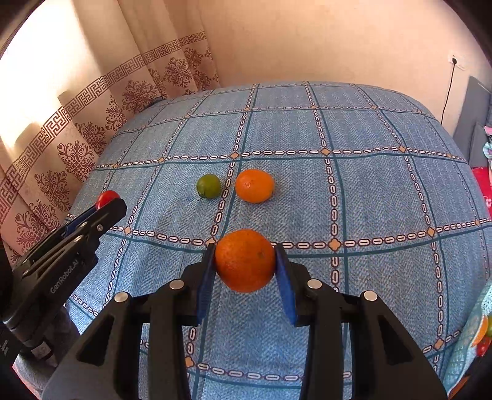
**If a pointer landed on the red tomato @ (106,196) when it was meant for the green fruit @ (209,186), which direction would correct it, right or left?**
Right.

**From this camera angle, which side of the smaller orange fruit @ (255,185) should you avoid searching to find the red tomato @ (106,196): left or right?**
Right.

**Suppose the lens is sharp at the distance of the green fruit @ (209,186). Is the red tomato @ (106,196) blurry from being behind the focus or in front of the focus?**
In front of the focus.

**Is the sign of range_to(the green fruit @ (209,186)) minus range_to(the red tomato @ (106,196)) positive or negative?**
Positive.

